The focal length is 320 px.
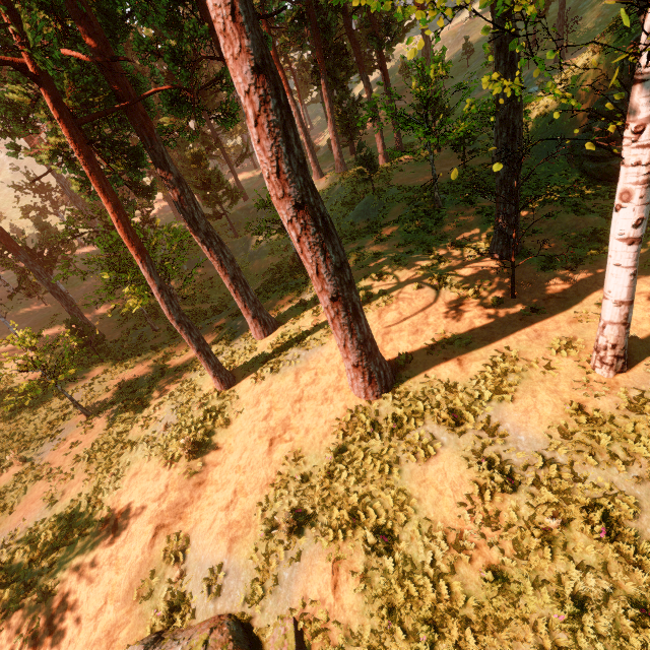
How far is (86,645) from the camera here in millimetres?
8398

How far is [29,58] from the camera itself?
834cm

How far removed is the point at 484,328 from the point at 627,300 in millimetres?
4363

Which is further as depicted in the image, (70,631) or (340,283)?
(70,631)

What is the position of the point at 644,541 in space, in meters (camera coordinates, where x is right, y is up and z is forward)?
(5.85, -3.97, 5.96)

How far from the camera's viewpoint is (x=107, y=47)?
34.5 ft

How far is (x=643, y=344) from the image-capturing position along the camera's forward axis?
8773mm

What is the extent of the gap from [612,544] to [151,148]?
16560 millimetres

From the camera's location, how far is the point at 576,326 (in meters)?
10.2

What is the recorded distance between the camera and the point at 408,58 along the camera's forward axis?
5.72 meters

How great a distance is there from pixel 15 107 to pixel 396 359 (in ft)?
64.3

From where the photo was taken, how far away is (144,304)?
50.9 ft

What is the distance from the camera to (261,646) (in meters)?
6.84

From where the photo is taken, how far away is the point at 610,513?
6.30 metres

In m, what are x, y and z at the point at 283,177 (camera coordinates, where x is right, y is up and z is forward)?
(-0.87, 3.13, 6.88)

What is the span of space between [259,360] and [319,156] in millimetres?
38254

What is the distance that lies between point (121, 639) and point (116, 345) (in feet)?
62.7

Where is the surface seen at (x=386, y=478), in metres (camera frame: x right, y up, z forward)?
(1.63, -4.09, 8.64)

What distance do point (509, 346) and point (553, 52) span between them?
742cm

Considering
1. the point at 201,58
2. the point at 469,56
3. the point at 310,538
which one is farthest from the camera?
the point at 469,56

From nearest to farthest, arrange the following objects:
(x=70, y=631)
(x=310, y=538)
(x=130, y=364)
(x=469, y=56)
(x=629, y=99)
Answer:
(x=629, y=99)
(x=310, y=538)
(x=70, y=631)
(x=130, y=364)
(x=469, y=56)

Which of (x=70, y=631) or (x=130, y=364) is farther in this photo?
(x=130, y=364)

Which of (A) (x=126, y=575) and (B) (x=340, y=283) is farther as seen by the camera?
(A) (x=126, y=575)
